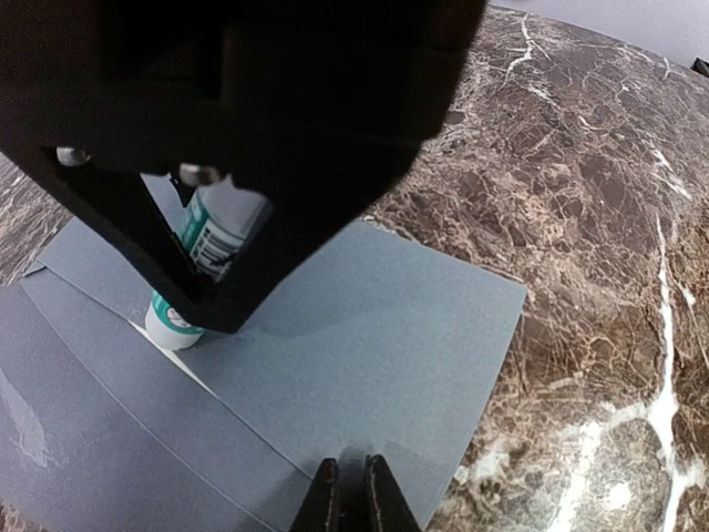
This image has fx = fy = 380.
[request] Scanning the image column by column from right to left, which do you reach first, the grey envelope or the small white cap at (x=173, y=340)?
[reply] the grey envelope
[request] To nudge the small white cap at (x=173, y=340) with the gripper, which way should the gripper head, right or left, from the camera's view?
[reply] left
